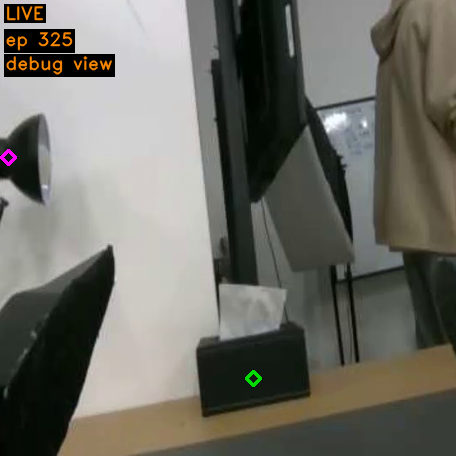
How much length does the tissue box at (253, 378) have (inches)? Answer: 7.7
